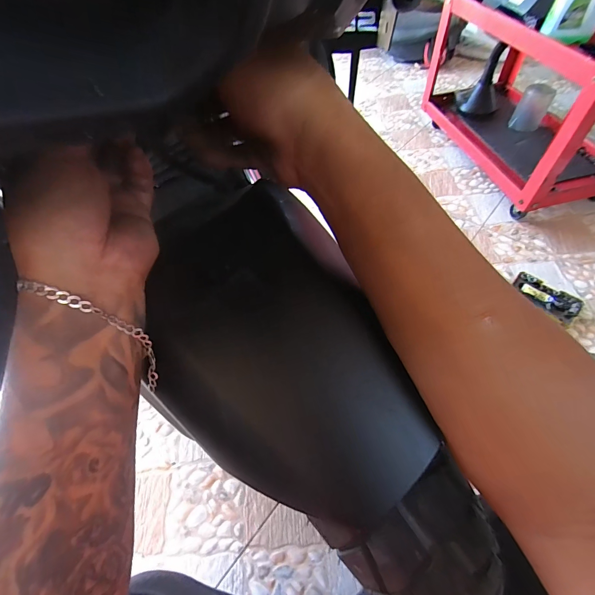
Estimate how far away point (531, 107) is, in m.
1.084
